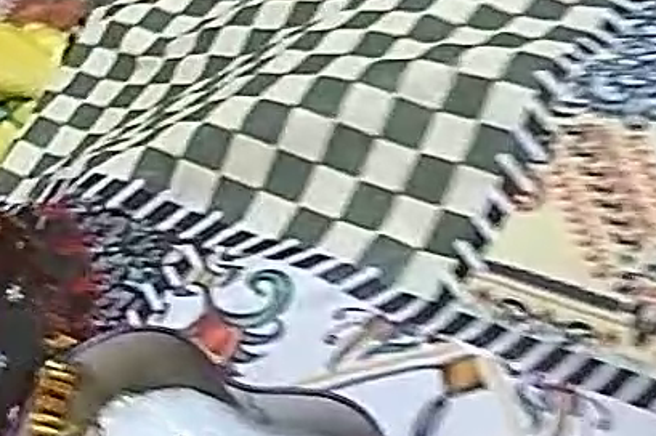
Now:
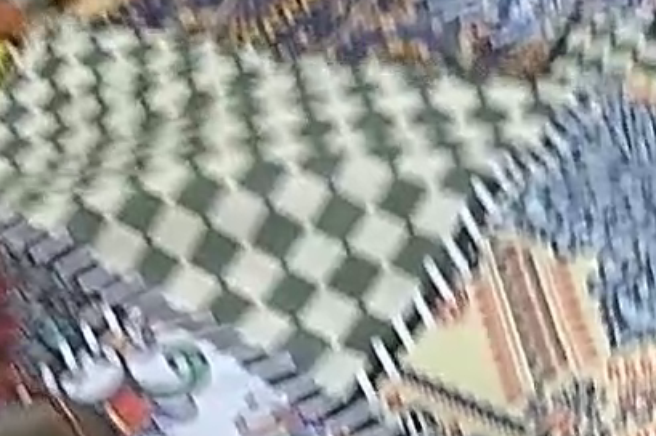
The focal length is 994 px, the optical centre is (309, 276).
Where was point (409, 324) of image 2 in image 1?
[490, 218]
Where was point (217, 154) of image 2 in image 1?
[279, 81]
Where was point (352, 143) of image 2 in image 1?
[411, 50]
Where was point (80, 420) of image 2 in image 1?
[167, 355]
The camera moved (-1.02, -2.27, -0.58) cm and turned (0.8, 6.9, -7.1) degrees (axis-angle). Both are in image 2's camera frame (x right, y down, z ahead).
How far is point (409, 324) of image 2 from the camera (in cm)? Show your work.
In image 1: (490, 218)
Lens distortion: small
With the camera's turn undone = (490, 218) rotated by (-0.8, -6.9, 7.1) degrees = (373, 248)
Disparity in y = 248 − 324 = -76 px
Pixels from centre = 248 − 276 = -28 px
Depth = (focal length × move down − pixels from centre × move ahead) ÷ disparity = (994 × (-2.27) − (-28) × (-0.58)) ÷ (-76) = (-2256.38 − 16.24) ÷ (-76) = -2272.62 ÷ (-76) = 29.9 cm
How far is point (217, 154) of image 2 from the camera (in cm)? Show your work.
In image 1: (279, 81)
Lens distortion: small
With the camera's turn undone = (279, 81) rotated by (-0.8, -6.9, 7.1) degrees = (183, 84)
Disparity in y = 84 − 154 = -70 px
Pixels from centre = 84 − 276 = -192 px
Depth = (focal length × move down − pixels from centre × move ahead) ÷ disparity = (994 × (-2.27) − (-192) × (-0.58)) ÷ (-70) = (-2256.38 − 111.36) ÷ (-70) = -2367.74 ÷ (-70) = 33.8 cm
